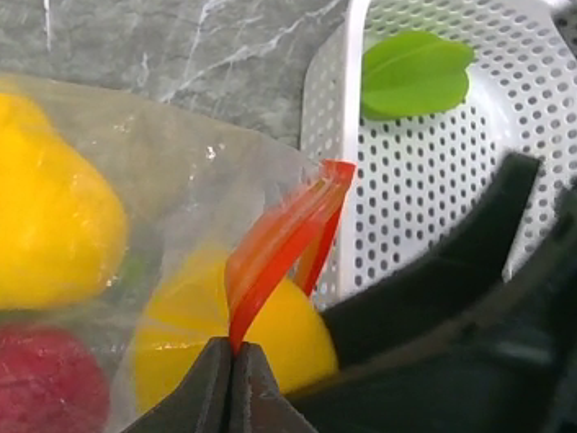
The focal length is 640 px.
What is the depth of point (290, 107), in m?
0.409
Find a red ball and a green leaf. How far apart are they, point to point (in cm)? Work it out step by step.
Red ball: pixel (22, 394), depth ≈ 24.3 cm
Green leaf: pixel (414, 72), depth ≈ 40.5 cm
Difference across the image ≈ 25.7 cm
Depth difference = 40.5 - 24.3 = 16.2 cm
Straight-line distance = √(difference across the image² + depth difference²) = √(25.7² + 16.2²) = 30.4 cm
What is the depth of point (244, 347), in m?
0.138
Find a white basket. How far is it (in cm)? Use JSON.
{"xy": [424, 169], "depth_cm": 45.6}
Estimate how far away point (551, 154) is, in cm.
47.5
